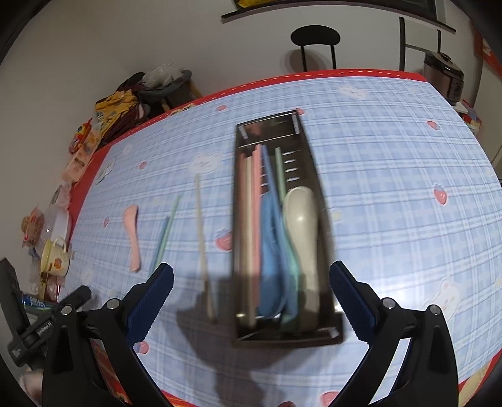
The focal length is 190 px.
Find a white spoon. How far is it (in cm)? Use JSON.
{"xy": [302, 225], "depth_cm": 19.4}
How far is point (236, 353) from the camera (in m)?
0.167
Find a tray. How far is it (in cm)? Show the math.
Position in the image: (238, 225)
Edge pixels: (232, 234), (331, 225)
Span in pixels = √((331 − 232)² + (234 − 225)²) = 99 px
True span ≈ 9.6 cm
Distance = focal length × true span ÷ span in pixels = 190 × 9.6 ÷ 99 = 18.4 cm
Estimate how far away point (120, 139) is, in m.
0.579
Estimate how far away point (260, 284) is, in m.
0.178
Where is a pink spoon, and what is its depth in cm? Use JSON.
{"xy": [131, 235], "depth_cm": 29.2}
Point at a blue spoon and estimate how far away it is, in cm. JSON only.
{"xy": [271, 250], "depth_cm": 19.4}
